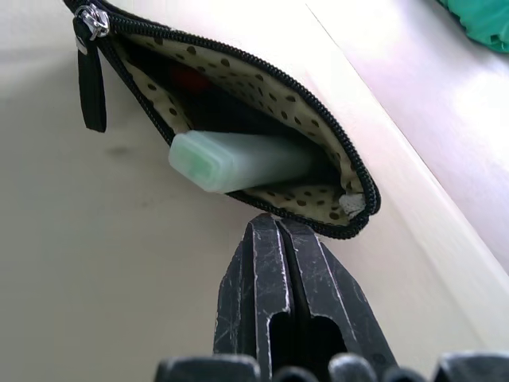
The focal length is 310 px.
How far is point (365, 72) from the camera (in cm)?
29.5
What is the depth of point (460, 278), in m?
0.21
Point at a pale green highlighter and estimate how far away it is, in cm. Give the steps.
Location: (238, 160)
Edge pixels: (240, 189), (244, 134)
Apparent span = sqrt((244 - 240)**2 + (189 - 134)**2) = 55 px
Real span ~ 2.4 cm
Depth = focal length * real span / apparent span = 310 * 2.4 / 55 = 13.5 cm
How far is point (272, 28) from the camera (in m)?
0.29
